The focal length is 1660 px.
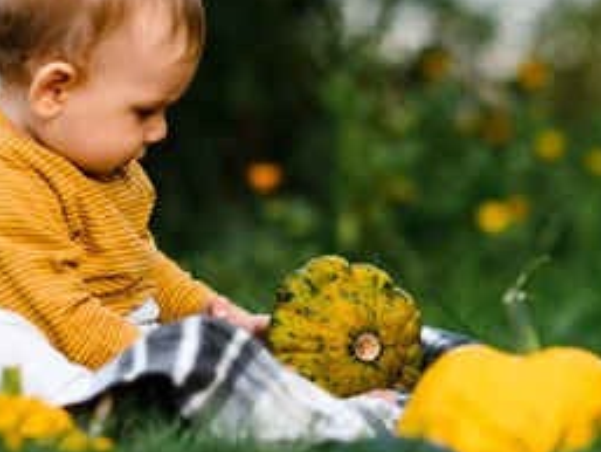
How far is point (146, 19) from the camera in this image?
2905 mm

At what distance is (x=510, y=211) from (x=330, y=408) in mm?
2383

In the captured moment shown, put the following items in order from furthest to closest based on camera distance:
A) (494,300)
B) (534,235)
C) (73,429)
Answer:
(534,235)
(494,300)
(73,429)

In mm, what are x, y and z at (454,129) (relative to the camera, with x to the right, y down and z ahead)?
(496, -308, 5322)

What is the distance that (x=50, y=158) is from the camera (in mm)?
2925

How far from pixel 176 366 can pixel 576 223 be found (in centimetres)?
269

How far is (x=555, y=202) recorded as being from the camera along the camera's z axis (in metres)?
5.05

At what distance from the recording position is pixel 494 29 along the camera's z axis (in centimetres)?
605

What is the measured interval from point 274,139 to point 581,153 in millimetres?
1092

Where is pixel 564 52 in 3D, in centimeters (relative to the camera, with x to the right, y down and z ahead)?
(105, -69, 660)

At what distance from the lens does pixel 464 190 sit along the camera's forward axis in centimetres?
507

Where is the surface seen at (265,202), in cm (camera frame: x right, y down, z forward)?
(-12, -8, 550)

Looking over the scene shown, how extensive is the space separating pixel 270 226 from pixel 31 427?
9.91 feet

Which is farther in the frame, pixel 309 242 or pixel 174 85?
pixel 309 242

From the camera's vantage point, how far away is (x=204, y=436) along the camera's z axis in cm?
219

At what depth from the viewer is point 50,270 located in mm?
2833

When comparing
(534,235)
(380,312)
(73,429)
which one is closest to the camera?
(73,429)

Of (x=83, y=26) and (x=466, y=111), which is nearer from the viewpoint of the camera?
(x=83, y=26)

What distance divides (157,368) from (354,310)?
1.78 feet

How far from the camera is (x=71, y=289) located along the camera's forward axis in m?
2.82

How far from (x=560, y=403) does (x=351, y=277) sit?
76 cm

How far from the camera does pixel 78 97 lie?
2.92m

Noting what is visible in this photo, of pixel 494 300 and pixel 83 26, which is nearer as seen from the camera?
pixel 83 26
